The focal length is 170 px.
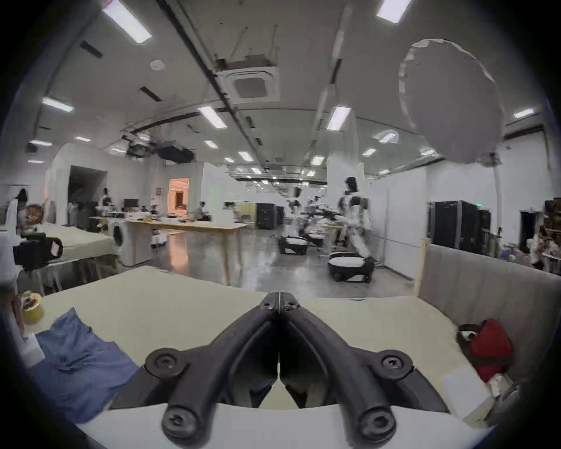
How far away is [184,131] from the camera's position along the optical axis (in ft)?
21.634

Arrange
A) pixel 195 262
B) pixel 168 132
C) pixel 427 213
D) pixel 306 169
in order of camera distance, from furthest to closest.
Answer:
1. pixel 306 169
2. pixel 168 132
3. pixel 195 262
4. pixel 427 213

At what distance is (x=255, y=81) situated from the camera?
2.209m

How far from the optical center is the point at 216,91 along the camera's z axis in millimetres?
2731

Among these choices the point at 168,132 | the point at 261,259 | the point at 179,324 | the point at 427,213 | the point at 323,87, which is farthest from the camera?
the point at 168,132

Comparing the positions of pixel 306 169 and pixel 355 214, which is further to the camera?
pixel 306 169

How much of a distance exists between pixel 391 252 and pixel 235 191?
755.4 centimetres

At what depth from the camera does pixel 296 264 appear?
308.5 cm

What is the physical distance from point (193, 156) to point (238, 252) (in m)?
6.341

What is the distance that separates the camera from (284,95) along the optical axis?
476.7 centimetres

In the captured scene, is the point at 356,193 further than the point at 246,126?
No

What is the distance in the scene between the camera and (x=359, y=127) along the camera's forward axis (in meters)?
5.926

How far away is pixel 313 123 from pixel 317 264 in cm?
622.0

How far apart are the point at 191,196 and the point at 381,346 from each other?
25.023ft

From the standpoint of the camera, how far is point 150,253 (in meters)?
2.283

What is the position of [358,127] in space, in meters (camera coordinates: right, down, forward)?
(3.380, -4.236, 5.931)

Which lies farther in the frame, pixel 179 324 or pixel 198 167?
pixel 198 167

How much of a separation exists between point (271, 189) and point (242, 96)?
6242 millimetres

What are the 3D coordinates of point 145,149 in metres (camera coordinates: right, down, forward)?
(-5.849, -3.248, 5.101)

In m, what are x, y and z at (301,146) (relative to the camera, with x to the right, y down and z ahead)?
(1.134, -4.356, 8.486)

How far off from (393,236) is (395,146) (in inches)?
263.38

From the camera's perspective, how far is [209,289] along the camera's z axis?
874mm

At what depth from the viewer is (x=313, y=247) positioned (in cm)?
473.1
